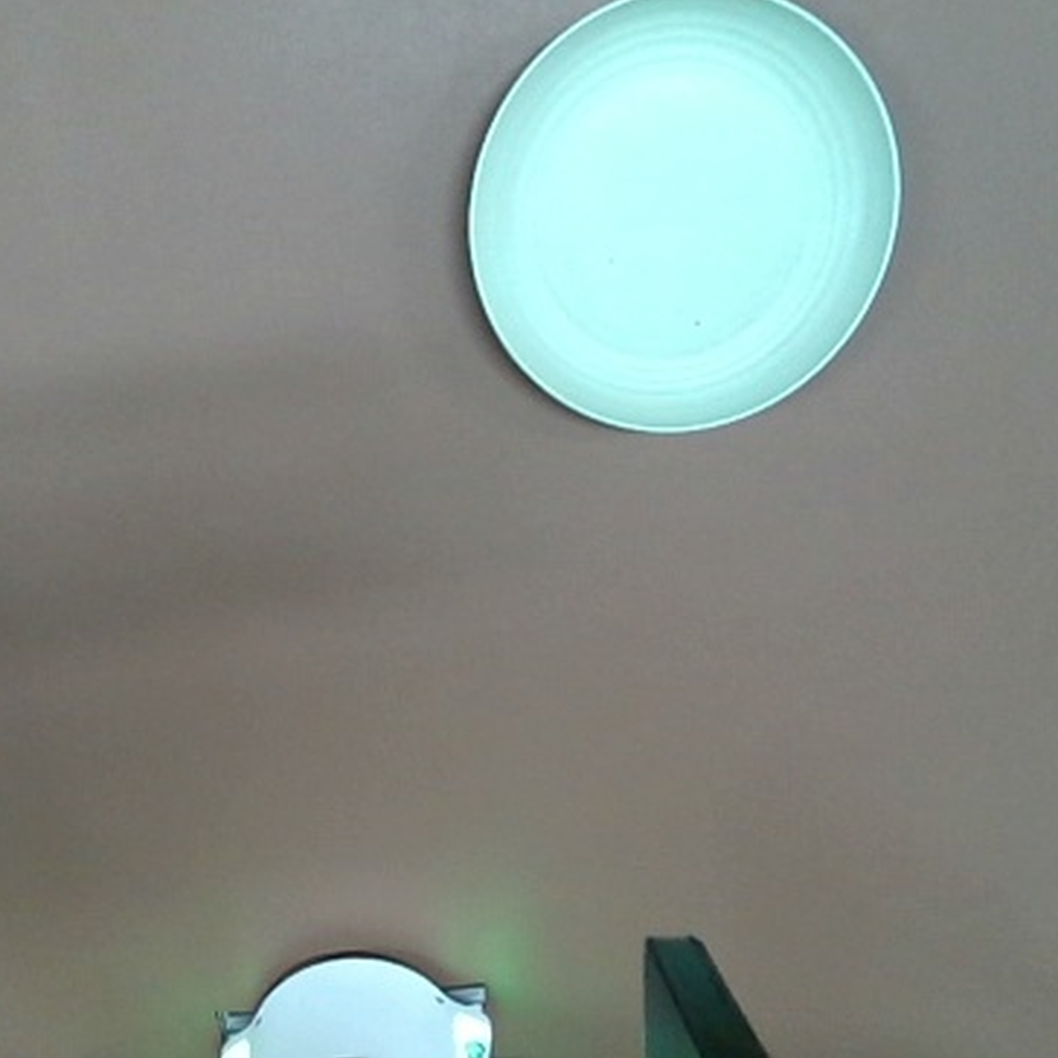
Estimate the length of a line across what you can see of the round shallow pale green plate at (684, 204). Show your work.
True span ≈ 22.2 cm
Opposite edges: (469, 209), (899, 209)
Span in the image = 899 − 469 = 430 px
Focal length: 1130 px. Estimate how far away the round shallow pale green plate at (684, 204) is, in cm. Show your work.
Distance = focal length × true span ÷ span in the image = 1130 × 22.2 ÷ 430 = 58.3 cm
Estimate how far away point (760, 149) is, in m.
0.579
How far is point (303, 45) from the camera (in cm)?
56.5
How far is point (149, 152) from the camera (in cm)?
58.2
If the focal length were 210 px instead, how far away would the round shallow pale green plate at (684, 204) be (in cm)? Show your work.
Distance = focal length × true span ÷ span in the image = 210 × 22.2 ÷ 430 = 10.8 cm
